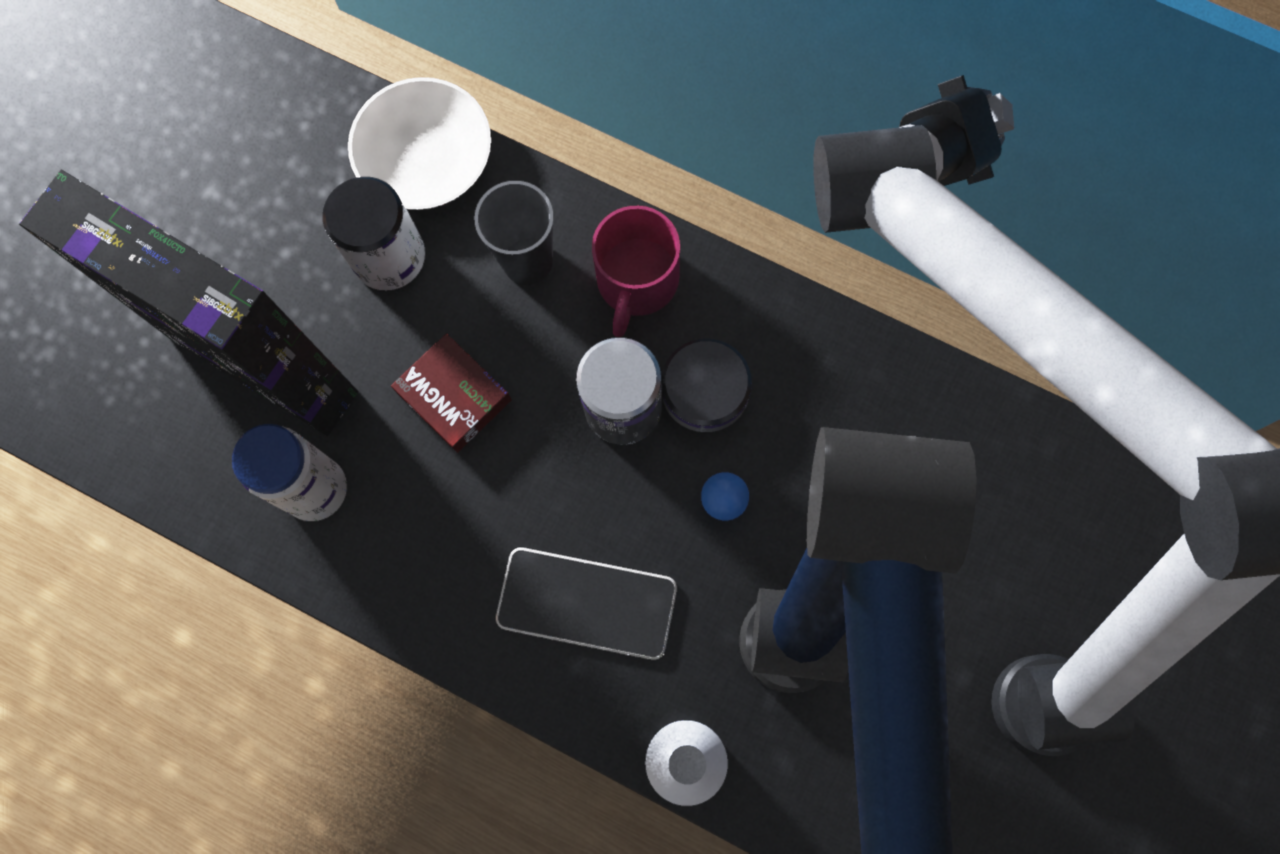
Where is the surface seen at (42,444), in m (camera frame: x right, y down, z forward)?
(-0.577, 0.017, 1.176)

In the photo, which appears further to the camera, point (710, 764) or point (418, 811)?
point (418, 811)

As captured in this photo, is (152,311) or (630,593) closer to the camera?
(152,311)

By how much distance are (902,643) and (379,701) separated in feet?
4.00

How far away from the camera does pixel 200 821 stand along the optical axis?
1.68 m

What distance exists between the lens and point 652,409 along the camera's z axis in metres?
1.08

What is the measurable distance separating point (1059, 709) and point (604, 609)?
0.40m

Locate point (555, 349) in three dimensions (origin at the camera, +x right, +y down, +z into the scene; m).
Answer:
(-0.082, -0.075, 1.186)

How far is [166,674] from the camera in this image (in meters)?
1.73

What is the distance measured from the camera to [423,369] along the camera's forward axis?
115.5 cm

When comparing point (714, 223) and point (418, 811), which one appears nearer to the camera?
point (418, 811)

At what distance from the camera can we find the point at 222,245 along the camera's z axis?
1.22 m

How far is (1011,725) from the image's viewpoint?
1.06m

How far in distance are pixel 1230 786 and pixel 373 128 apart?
3.332ft

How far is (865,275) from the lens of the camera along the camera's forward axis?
6.052ft

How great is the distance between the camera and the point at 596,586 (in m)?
1.12

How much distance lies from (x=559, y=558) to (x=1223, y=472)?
63.5 cm
